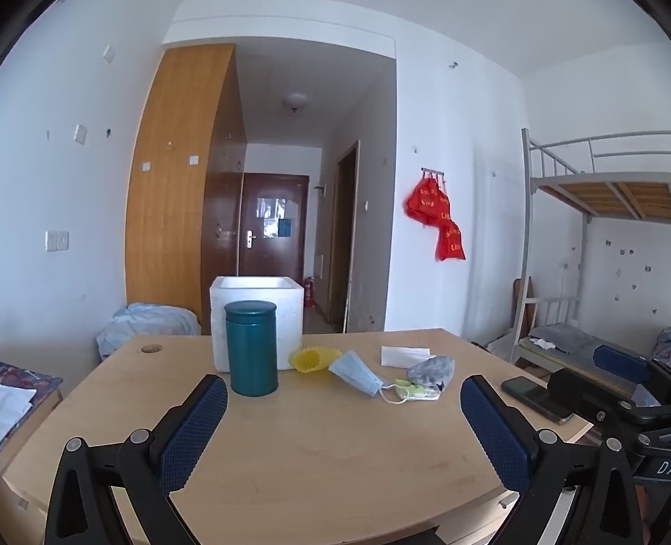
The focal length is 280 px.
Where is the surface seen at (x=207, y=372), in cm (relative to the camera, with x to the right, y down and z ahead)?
(-25.0, 18.9, 47.2)

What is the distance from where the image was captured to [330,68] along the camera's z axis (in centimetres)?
196.6

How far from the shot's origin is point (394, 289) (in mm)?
1919

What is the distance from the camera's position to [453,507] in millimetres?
185

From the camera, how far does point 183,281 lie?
165.0 centimetres

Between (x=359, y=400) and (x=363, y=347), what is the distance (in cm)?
24.4

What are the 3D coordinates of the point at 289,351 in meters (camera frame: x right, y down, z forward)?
(-0.088, 0.150, 0.512)

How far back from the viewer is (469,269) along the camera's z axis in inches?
81.61

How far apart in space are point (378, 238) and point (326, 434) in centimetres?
187.0

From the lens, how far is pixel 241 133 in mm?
3063

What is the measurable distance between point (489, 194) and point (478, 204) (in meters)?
0.187

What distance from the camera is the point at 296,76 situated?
6.948 feet

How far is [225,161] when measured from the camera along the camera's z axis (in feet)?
7.488

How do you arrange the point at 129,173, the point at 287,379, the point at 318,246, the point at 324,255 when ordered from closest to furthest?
1. the point at 287,379
2. the point at 129,173
3. the point at 324,255
4. the point at 318,246

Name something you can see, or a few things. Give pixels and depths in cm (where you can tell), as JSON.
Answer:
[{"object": "grey crumpled cloth", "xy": [432, 371], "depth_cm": 45.5}, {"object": "yellow foam net sleeve", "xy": [315, 358]}, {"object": "white foam box", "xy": [289, 324], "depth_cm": 50.6}, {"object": "light green packet", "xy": [416, 391], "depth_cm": 41.2}, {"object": "bunk bed", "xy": [612, 199]}, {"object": "teal canister", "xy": [252, 348], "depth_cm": 40.3}]

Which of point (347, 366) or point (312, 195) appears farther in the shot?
point (312, 195)

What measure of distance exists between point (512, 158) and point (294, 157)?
3.205m

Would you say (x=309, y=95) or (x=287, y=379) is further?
(x=309, y=95)
